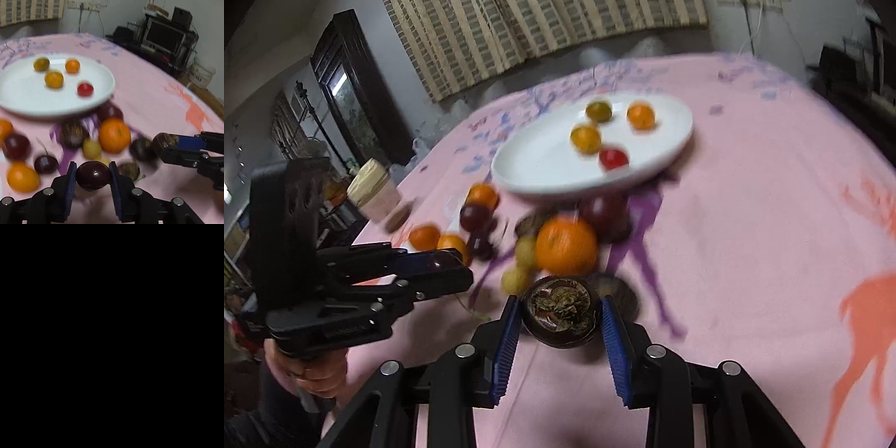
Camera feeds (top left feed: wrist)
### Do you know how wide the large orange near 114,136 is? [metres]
0.042 m

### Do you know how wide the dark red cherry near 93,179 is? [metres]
0.029 m

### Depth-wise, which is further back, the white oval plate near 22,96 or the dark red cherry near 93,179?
the white oval plate

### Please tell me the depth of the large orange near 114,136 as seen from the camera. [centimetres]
16.9 cm

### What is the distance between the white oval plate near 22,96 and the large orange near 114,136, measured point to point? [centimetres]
18.8 cm

